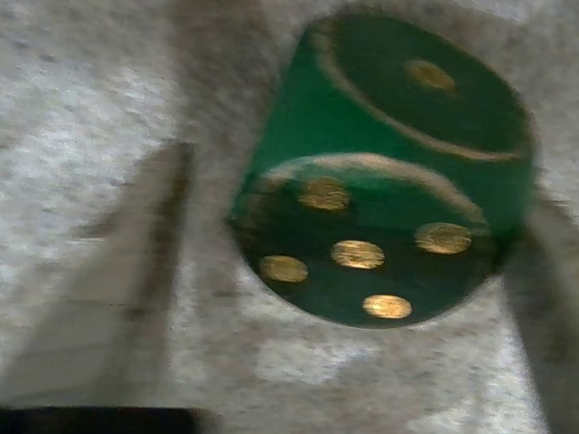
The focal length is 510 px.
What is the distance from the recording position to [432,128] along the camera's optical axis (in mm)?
81

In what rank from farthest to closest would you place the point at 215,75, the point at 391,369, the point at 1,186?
the point at 391,369, the point at 1,186, the point at 215,75

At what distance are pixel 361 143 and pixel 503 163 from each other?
25 millimetres

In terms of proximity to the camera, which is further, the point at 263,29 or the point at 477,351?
the point at 477,351

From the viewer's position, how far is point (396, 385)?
0.215m

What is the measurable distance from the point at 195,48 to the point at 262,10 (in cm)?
2.1

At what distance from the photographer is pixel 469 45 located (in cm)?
11.2

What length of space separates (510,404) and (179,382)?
0.495ft

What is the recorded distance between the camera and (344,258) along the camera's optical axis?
0.293ft

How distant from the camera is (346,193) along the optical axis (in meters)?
0.080

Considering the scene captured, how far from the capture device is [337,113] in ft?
0.263

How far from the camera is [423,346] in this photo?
19.1 cm

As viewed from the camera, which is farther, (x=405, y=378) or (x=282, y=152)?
(x=405, y=378)

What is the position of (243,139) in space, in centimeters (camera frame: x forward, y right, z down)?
(14.2, -1.3, -2.2)

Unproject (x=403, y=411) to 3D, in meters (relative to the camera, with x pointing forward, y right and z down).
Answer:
(0.228, 0.051, 0.087)

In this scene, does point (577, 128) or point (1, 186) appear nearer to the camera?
point (577, 128)

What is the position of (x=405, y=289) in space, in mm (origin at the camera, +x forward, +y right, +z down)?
(94, 21, 13)

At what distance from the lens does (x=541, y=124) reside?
12.1cm

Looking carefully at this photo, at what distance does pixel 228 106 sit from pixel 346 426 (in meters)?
0.179

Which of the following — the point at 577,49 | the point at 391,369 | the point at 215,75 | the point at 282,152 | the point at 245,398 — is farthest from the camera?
the point at 245,398

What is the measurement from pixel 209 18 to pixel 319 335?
5.02 inches

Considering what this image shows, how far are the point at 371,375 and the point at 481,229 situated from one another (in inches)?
5.72

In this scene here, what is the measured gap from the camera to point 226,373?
23.7 cm
